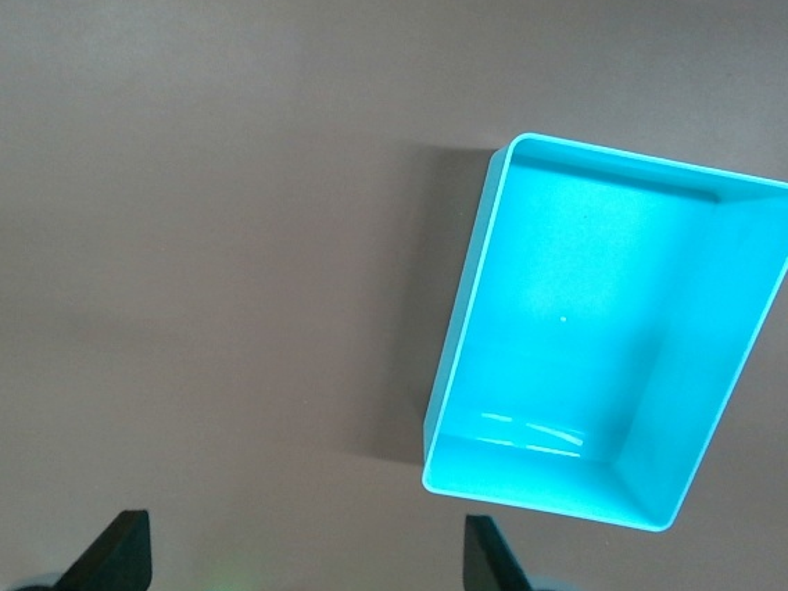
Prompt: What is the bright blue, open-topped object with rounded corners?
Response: An empty plastic bin

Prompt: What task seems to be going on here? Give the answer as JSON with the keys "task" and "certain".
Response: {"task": "unclear; the open gripper is over a surface with an empty container on it", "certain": false}

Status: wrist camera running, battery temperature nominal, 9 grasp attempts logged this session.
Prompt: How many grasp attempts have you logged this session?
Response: I have logged 9 grasp attempts this session.

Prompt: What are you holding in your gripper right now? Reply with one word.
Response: Nothing

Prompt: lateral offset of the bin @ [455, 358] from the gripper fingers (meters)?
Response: Right: 0.107 m.

